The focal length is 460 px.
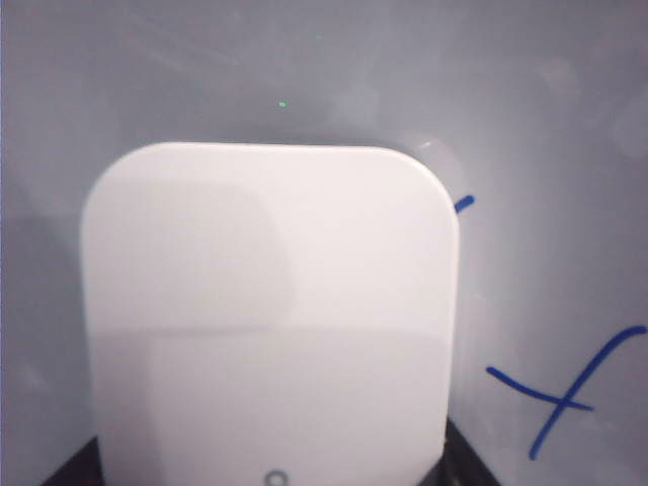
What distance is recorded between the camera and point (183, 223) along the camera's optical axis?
7.7 centimetres

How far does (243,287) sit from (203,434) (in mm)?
28

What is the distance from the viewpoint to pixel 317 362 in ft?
0.267

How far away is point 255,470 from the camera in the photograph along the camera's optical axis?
0.082 meters

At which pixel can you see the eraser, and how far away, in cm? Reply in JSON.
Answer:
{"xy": [269, 323], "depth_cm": 8.0}

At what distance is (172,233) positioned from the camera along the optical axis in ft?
0.253

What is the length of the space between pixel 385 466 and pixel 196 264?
1.93 inches

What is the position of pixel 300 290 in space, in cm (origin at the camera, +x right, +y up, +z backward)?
(-0.5, -0.8, -8.0)

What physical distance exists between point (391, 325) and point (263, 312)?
23 millimetres

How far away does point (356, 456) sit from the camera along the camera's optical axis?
8.3 cm

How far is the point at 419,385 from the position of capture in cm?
8.2

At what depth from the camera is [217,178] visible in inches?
3.00

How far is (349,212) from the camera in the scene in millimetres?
78

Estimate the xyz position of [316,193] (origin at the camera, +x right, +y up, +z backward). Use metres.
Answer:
(-0.002, 0.008, -0.078)
